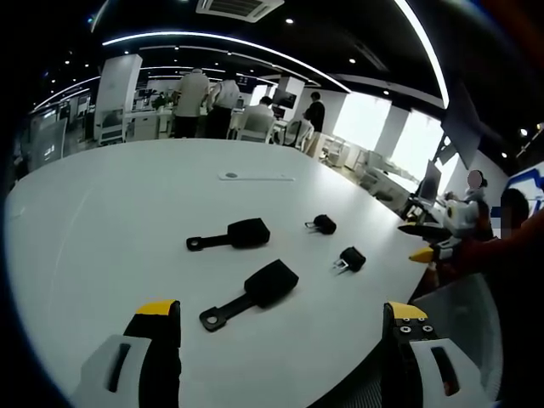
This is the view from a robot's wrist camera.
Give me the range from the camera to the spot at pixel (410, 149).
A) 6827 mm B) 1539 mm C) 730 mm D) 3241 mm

D

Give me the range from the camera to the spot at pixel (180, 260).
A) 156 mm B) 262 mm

B

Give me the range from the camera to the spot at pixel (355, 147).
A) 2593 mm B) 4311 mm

B

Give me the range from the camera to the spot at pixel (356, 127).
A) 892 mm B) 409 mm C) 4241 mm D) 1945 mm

C

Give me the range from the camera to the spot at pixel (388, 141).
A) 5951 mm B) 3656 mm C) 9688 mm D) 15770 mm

B

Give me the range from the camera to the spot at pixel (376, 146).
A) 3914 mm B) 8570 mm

A

